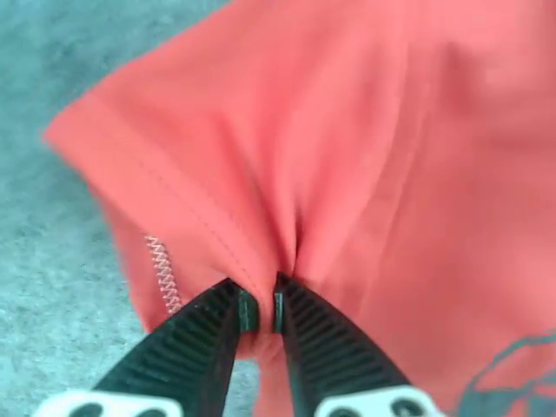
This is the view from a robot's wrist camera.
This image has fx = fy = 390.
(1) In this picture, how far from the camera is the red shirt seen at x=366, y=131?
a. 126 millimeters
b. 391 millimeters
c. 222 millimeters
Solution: a
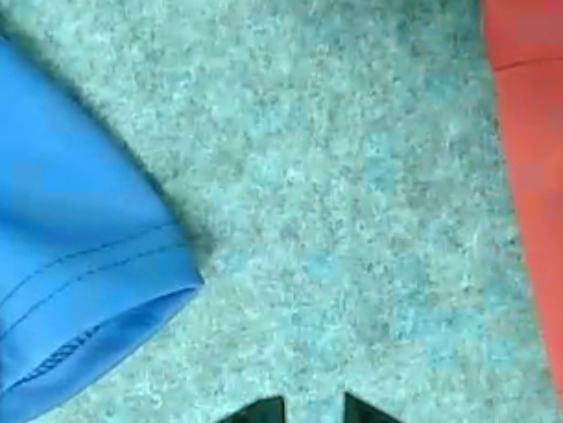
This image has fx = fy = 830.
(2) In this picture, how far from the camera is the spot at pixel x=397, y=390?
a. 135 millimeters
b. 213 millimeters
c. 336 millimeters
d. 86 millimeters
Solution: b
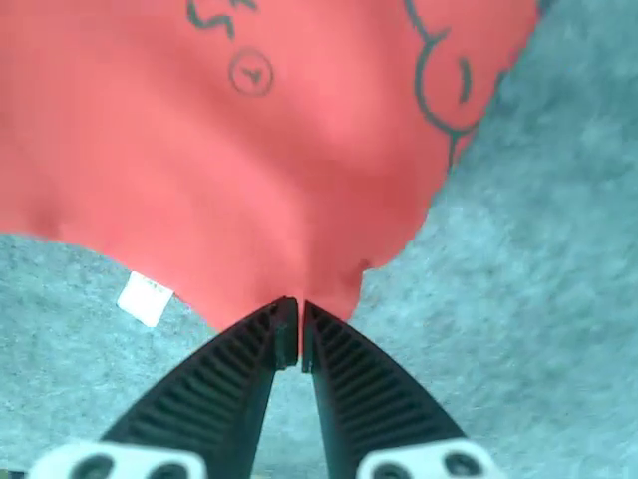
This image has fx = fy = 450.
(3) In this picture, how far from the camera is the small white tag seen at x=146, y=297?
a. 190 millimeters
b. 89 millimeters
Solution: a
